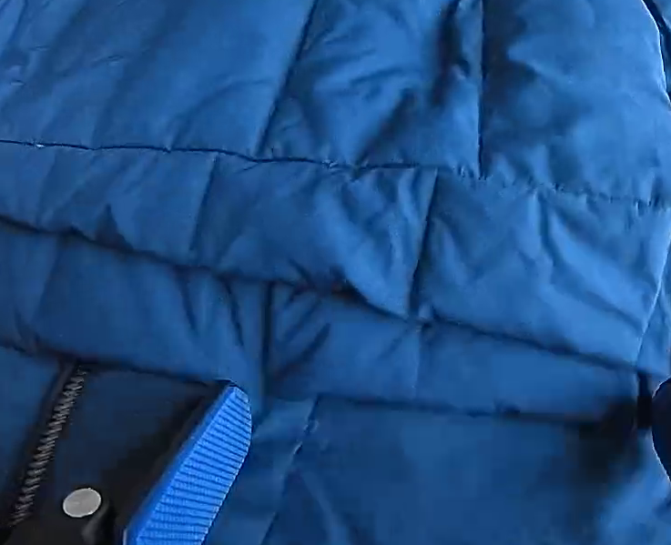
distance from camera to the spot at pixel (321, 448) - 112 mm
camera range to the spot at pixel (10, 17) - 178 mm
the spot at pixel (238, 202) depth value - 117 mm
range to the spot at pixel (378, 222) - 109 mm
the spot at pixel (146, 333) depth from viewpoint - 126 mm
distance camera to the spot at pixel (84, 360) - 132 mm
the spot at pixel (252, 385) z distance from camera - 121 mm
